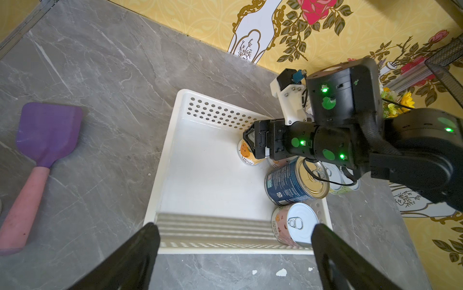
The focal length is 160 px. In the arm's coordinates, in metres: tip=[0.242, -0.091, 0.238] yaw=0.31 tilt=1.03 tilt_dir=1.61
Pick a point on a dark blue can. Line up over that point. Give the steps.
Dark blue can: pixel (296, 182)
Where the gripper would land: (178, 235)
Gap right in the picture ≈ 0.194 m
Gap up in the picture ≈ 0.084 m
Picture right, in the arm's axes = (cos(yaw), sin(yaw)) = (cos(0.31), sin(0.31)) = (0.952, 0.305)
Picture up, in the arm's axes = (-sin(yaw), cos(yaw)) = (-0.305, 0.952)
Move = gap right × picture right + gap up × picture up = 0.194 × (0.952, 0.305) + 0.084 × (-0.305, 0.952) = (0.159, 0.139) m
Goal = tip + move = (0.242, -0.091) + (0.159, 0.139) = (0.401, 0.048) m
Distance to move = √(0.159² + 0.139²) = 0.211 m
Lined up before the move (within 0.02 m)? 0.211 ≥ 0.02, so no
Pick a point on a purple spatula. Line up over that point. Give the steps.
Purple spatula: pixel (44, 140)
Where the gripper would land: (178, 235)
Gap right in the picture ≈ -0.229 m
Gap up in the picture ≈ 0.126 m
Picture right, in the arm's axes = (cos(yaw), sin(yaw)) = (cos(0.31), sin(0.31)) = (0.952, 0.305)
Picture up, in the arm's axes = (-sin(yaw), cos(yaw)) = (-0.305, 0.952)
Move = gap right × picture right + gap up × picture up = -0.229 × (0.952, 0.305) + 0.126 × (-0.305, 0.952) = (-0.256, 0.050) m
Goal = tip + move = (0.242, -0.091) + (-0.256, 0.050) = (-0.014, -0.041) m
Distance to move = √((-0.256)² + 0.050²) = 0.261 m
Lined up before the move (within 0.02 m)? 0.261 ≥ 0.02, so no
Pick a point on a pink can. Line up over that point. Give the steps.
Pink can: pixel (293, 226)
Where the gripper would land: (178, 235)
Gap right in the picture ≈ 0.204 m
Gap up in the picture ≈ 0.013 m
Picture right, in the arm's axes = (cos(yaw), sin(yaw)) = (cos(0.31), sin(0.31)) = (0.952, 0.305)
Picture up, in the arm's axes = (-sin(yaw), cos(yaw)) = (-0.305, 0.952)
Move = gap right × picture right + gap up × picture up = 0.204 × (0.952, 0.305) + 0.013 × (-0.305, 0.952) = (0.190, 0.075) m
Goal = tip + move = (0.242, -0.091) + (0.190, 0.075) = (0.432, -0.016) m
Distance to move = √(0.190² + 0.075²) = 0.204 m
Lined up before the move (within 0.02 m)? 0.204 ≥ 0.02, so no
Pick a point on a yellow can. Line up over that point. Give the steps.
Yellow can: pixel (246, 155)
Where the gripper would land: (178, 235)
Gap right in the picture ≈ 0.130 m
Gap up in the picture ≈ 0.158 m
Picture right, in the arm's axes = (cos(yaw), sin(yaw)) = (cos(0.31), sin(0.31)) = (0.952, 0.305)
Picture up, in the arm's axes = (-sin(yaw), cos(yaw)) = (-0.305, 0.952)
Move = gap right × picture right + gap up × picture up = 0.130 × (0.952, 0.305) + 0.158 × (-0.305, 0.952) = (0.076, 0.190) m
Goal = tip + move = (0.242, -0.091) + (0.076, 0.190) = (0.318, 0.099) m
Distance to move = √(0.076² + 0.190²) = 0.205 m
Lined up before the move (within 0.02 m)? 0.205 ≥ 0.02, so no
